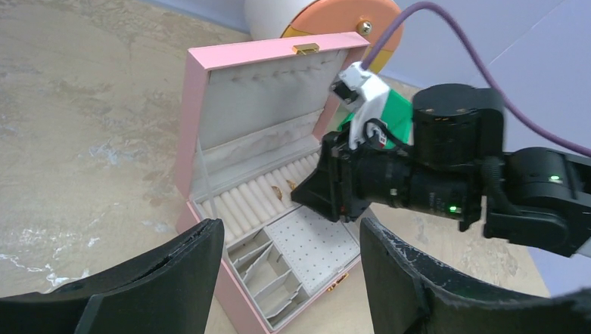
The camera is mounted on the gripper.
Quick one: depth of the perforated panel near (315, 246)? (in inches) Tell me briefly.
I'd estimate 16 in.
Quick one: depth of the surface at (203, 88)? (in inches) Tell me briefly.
I'd estimate 10 in.
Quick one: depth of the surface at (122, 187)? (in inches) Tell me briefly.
I'd estimate 16 in.
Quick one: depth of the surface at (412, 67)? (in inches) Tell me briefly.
I'd estimate 36 in.
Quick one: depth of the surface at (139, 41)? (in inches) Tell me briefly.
I'd estimate 22 in.
